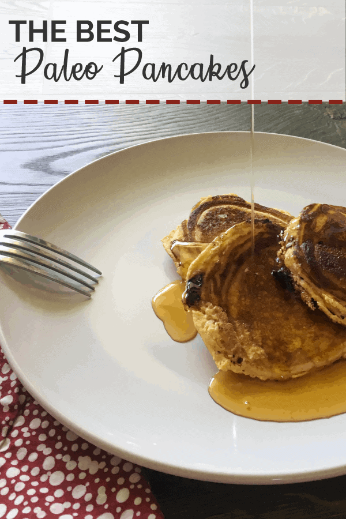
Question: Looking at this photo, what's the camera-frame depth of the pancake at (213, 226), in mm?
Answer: Maybe 345 millimetres.

